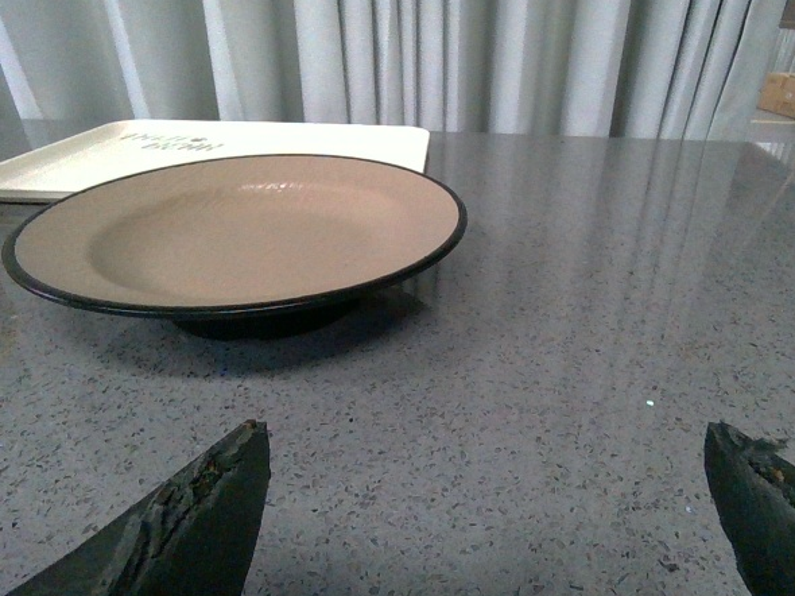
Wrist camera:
Left of the end effector or right of it, where's the plate seen at [262, 235]? Answer: left
Along the line the hand is pointing, how far ahead of the fingertips does the plate seen at [262, 235] lie, in millimeters? Answer: 234
